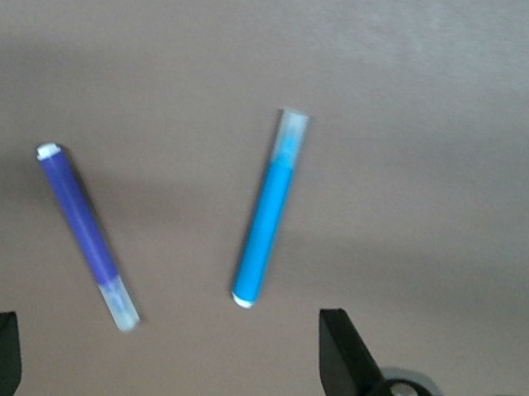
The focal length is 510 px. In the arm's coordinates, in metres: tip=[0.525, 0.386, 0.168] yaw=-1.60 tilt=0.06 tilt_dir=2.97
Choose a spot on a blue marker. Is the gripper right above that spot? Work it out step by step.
Blue marker: pixel (266, 212)
Going straight down, the gripper lands at: (186, 180)
Error right in the picture ≈ 0.051 m
Error up in the picture ≈ -0.020 m
Picture right, in the arm's axes = (cos(yaw), sin(yaw)) = (cos(-1.60), sin(-1.60)) = (-0.029, -1.000)
Picture up, in the arm's axes = (-sin(yaw), cos(yaw)) = (1.000, -0.029)
Move = error right × picture right + error up × picture up = 0.051 × (-0.029, -1.000) + (-0.020) × (1.000, -0.029) = (-0.021, -0.050) m
Goal = tip + move = (0.525, 0.386) + (-0.021, -0.050) = (0.504, 0.336) m
Distance to move = √((-0.021)² + (-0.050)²) = 0.054 m
Lined up (within 0.02 m)? 0.054 ≥ 0.02, so no
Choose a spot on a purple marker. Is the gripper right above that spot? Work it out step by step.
Purple marker: pixel (84, 232)
Going straight down, the gripper lands at: (186, 180)
Error right in the picture ≈ -0.064 m
Error up in the picture ≈ -0.029 m
Picture right, in the arm's axes = (cos(yaw), sin(yaw)) = (cos(-1.60), sin(-1.60)) = (-0.029, -1.000)
Picture up, in the arm's axes = (-sin(yaw), cos(yaw)) = (1.000, -0.029)
Move = error right × picture right + error up × picture up = -0.064 × (-0.029, -1.000) + (-0.029) × (1.000, -0.029) = (-0.027, 0.065) m
Goal = tip + move = (0.525, 0.386) + (-0.027, 0.065) = (0.498, 0.451) m
Distance to move = √((-0.027)² + 0.065²) = 0.070 m
Lined up (within 0.02 m)? 0.070 ≥ 0.02, so no
